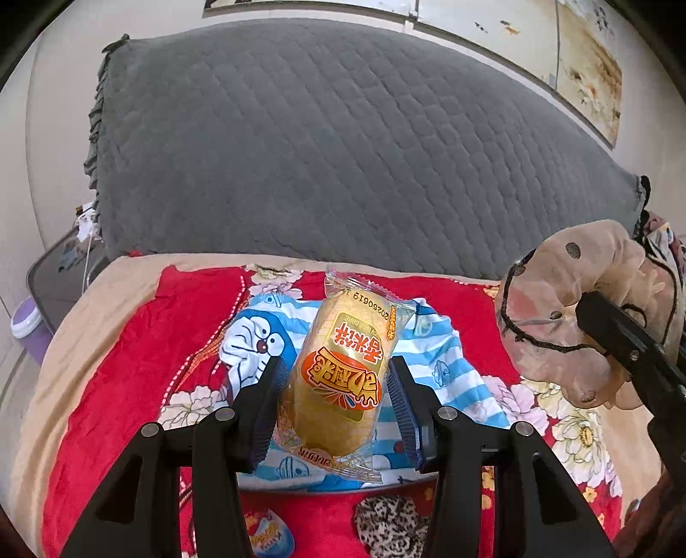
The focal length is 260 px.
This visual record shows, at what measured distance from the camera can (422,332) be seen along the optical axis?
0.38 metres

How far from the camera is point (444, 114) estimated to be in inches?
17.89

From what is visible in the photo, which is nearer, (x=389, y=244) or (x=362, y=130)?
(x=362, y=130)

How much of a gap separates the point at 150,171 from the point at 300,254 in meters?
0.42

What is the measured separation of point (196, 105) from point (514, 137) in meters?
0.75

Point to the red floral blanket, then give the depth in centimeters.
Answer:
(124, 378), 26.4 centimeters

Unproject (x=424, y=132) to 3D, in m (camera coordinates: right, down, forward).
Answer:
(0.186, -0.350, 0.475)

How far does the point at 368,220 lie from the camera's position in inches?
22.34

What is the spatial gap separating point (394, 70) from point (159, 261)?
0.67 metres

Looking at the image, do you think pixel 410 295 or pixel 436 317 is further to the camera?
pixel 410 295

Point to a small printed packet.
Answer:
(268, 537)

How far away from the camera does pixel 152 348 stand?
0.32 metres

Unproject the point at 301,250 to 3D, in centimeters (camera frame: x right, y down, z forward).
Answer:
(-8.5, -9.9, 58.5)

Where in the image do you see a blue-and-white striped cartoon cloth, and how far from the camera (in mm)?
[446, 365], 336 mm

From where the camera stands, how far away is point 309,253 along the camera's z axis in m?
0.59

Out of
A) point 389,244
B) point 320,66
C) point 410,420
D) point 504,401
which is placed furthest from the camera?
point 389,244

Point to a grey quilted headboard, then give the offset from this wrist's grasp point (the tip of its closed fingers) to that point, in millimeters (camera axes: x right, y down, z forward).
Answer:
[343, 150], offset (10, -329, 358)

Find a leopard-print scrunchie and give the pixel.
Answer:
(392, 526)

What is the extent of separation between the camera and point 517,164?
1.681 ft

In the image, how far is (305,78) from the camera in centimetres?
40.3

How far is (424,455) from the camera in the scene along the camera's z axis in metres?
0.07

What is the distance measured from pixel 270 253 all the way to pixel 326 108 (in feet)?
1.12

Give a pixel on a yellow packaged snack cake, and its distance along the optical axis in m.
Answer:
(339, 378), 0.099 m
